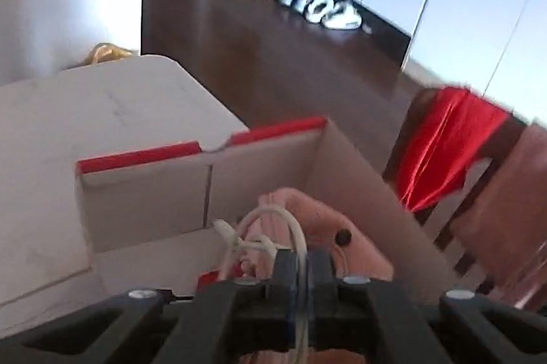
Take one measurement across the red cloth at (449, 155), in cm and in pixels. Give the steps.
Actual span ≈ 8.3 cm
Edges: (416, 133), (469, 168)
Span in the image = √((469 - 416)² + (168 - 133)²) = 64 px
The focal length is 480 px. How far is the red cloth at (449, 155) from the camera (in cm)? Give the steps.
Depth = focal length · actual span / span in the image = 480 · 8.3 / 64 = 62.3 cm
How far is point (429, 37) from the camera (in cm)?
187.6
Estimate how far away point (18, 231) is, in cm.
34.0
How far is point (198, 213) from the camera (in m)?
0.366
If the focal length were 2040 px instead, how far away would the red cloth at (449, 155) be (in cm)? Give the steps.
Depth = focal length · actual span / span in the image = 2040 · 8.3 / 64 = 264.6 cm
